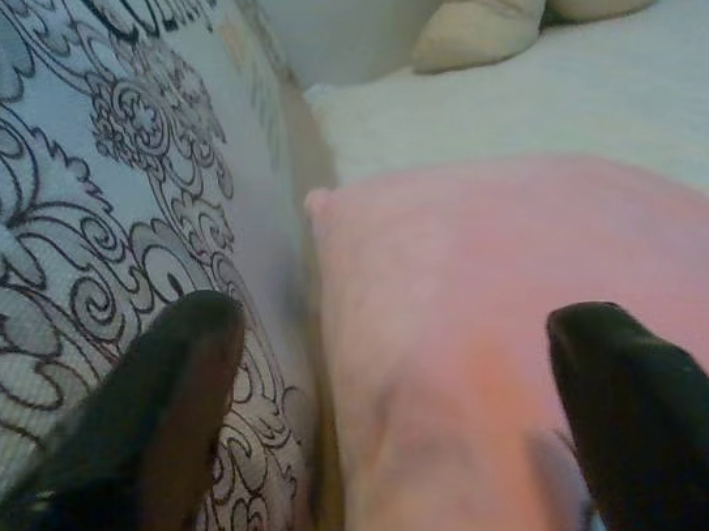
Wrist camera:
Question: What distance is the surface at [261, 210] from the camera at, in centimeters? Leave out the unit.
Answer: 29.2

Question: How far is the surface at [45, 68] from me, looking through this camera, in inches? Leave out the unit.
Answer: 5.7

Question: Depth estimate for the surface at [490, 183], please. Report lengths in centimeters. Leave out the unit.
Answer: 29.4

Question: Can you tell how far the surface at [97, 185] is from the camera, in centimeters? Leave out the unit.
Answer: 13.9

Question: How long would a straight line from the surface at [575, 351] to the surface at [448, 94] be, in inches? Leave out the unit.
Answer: 33.9

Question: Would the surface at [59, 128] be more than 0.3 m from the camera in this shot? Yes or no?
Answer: No

